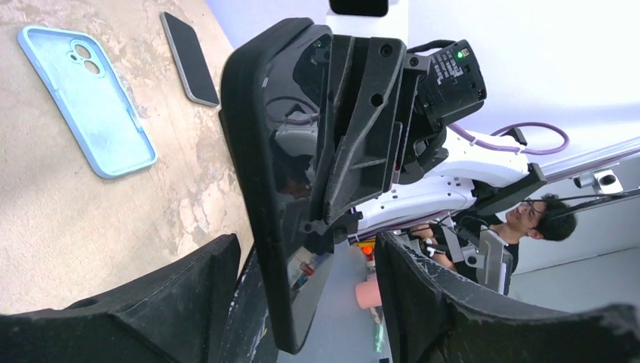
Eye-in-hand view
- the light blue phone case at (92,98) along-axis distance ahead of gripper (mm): 208
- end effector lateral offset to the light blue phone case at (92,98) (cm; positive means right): -23.2
